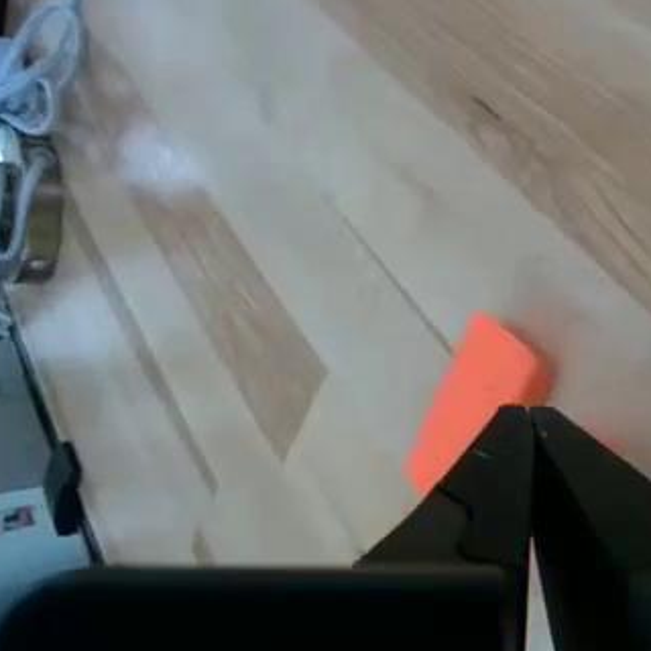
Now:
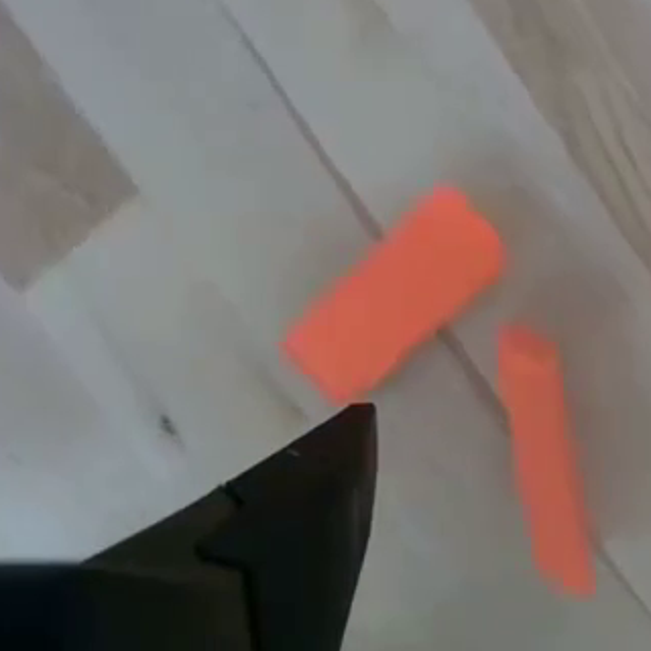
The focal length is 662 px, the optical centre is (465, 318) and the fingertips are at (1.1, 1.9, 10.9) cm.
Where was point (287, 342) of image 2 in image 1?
[401, 466]
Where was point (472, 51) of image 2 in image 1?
[495, 195]
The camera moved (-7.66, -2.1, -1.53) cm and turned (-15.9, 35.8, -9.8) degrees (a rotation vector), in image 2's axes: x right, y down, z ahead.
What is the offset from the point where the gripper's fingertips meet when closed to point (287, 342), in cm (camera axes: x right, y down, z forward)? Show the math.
Match in image 1: (401, 466)
Lens distortion: small
Corrected for the turn = (401, 466) rotated by (15.9, -35.8, 9.8) degrees = (-127, 230)
Disparity in x = -127 - 287 = -414 px
Pixels from centre = -127 - 465 = -592 px
Depth = (focal length × move right - pixels from centre × move ahead) / disparity = (662 × (-7.66) - (-592) × (-1.53)) / (-414) = (-5070.92 - 905.76) / (-414) = -5976.68 / (-414) = 14.4 cm
Right of the camera = (x - centre x) × depth / focal length = (287 - 465) × 14.4 / 662 = -3.9 cm
Down from the camera = (y - centre y) × depth / focal length = (342 - 318) × 14.4 / 662 = 0.5 cm
Offset = (right, down, depth) - fingertips = (-3.9, 0.5, 14.4) - (1.1, 1.9, 10.9) = (-5.0, -1.4, 3.5) cm
Would closing now pinch that exact spot? no
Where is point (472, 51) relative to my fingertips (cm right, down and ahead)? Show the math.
Match in image 1: (495, 195)
Lens distortion: small
Corrected for the turn = (495, 195) rotated by (15.9, -35.8, 9.8) degrees = (58, -97)
Disparity in x = 58 - 472 = -414 px
Pixels from centre = 58 - 465 = -407 px
Depth = (focal length × move right - pixels from centre × move ahead) / disparity = (662 × (-7.66) - (-407) × (-1.53)) / (-414) = (-5070.92 - 622.71) / (-414) = -5693.63 / (-414) = 13.8 cm
Right of the camera = (x - centre x) × depth / focal length = (472 - 465) × 13.8 / 662 = 0.1 cm
Down from the camera = (y - centre y) × depth / focal length = (51 - 318) × 13.8 / 662 = -5.6 cm
Offset = (right, down, depth) - fingertips = (0.1, -5.6, 13.8) - (1.1, 1.9, 10.9) = (-1.0, -7.5, 2.9) cm
Would closing now pinch that exact spot? no
